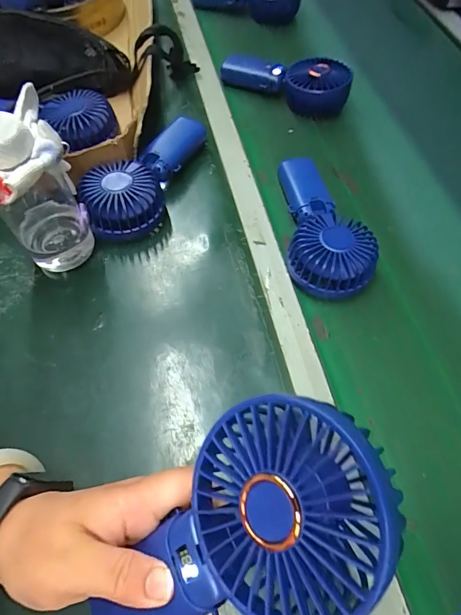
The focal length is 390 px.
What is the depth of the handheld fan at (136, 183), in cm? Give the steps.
Endpoints: (80, 201), (205, 128)
True size ~ 16.4 cm
Apparent size = sqrt((205 - 80)**2 + (201 - 128)**2) = 145 px
Distance from the camera = focal length * true size / apparent size = 390 * 16.4 / 145 = 44.1 cm
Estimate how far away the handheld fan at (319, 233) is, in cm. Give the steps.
Endpoints: (311, 159), (325, 299)
True size ~ 15.3 cm
Apparent size = sqrt((325 - 311)**2 + (299 - 159)**2) = 141 px
Distance from the camera = focal length * true size / apparent size = 390 * 15.3 / 141 = 42.3 cm
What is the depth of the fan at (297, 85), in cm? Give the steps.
Endpoints: (220, 78), (352, 82)
True size ~ 18.8 cm
Apparent size = sqrt((352 - 220)**2 + (82 - 78)**2) = 132 px
Distance from the camera = focal length * true size / apparent size = 390 * 18.8 / 132 = 55.5 cm
